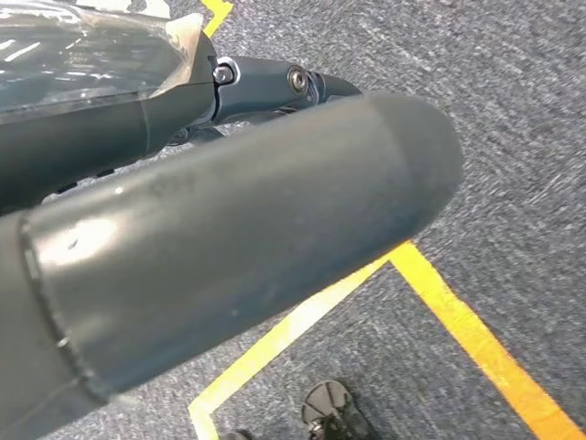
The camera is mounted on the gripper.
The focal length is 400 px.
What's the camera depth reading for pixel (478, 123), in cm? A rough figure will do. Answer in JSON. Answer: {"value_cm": 25}
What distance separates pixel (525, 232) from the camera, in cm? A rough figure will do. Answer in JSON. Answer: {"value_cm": 23}
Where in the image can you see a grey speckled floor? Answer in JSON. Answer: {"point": [566, 137]}
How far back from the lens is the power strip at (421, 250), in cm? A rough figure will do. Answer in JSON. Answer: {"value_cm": null}
